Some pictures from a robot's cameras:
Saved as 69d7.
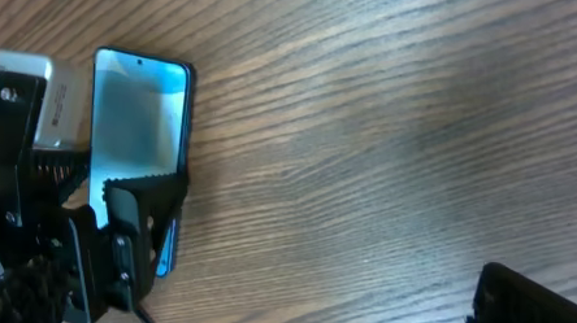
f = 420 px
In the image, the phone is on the left.
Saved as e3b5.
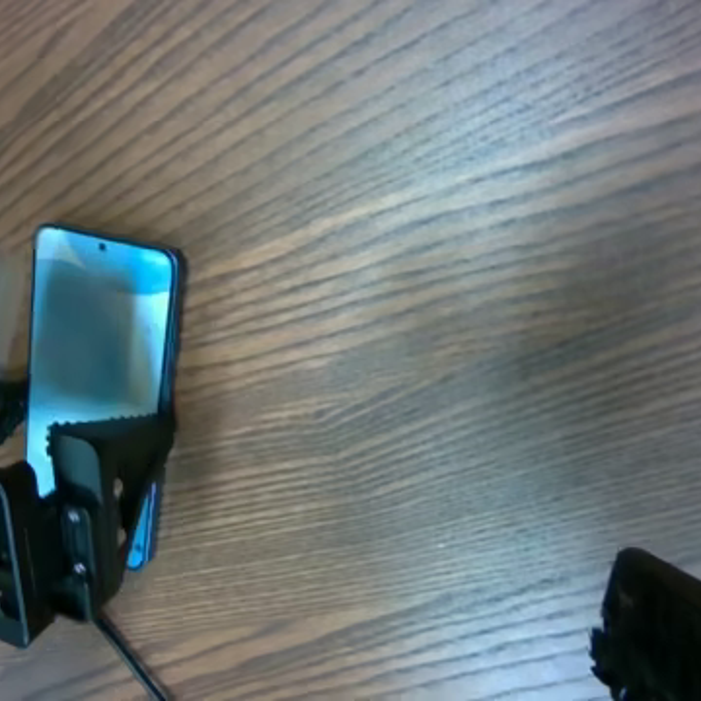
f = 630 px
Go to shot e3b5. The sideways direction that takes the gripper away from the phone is right.
